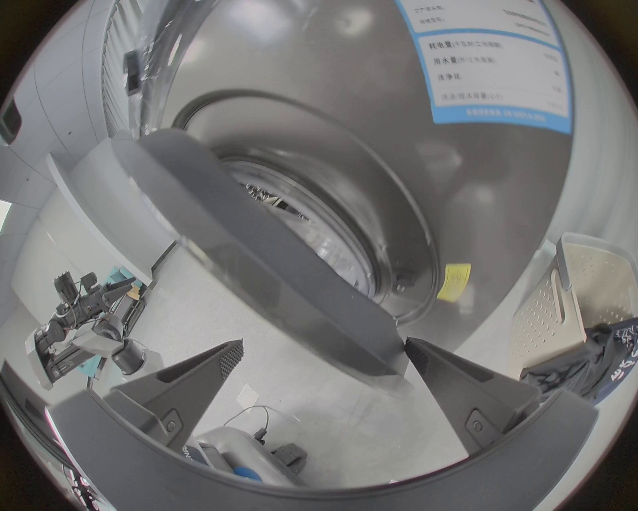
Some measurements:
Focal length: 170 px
Say the depth of point column 358, row 127.
Its depth is about 6.6 centimeters.
How far from the camera would you say point column 304, row 170 is?
Depth: 11.1 centimeters.
how far point column 304, row 170 from point column 421, row 286
13.2 centimeters
Camera distance of point column 317, row 372?
54.5 centimeters, roughly.
Is point column 236, row 388 more distant from the camera than 40 centimeters? Return a boolean.
true
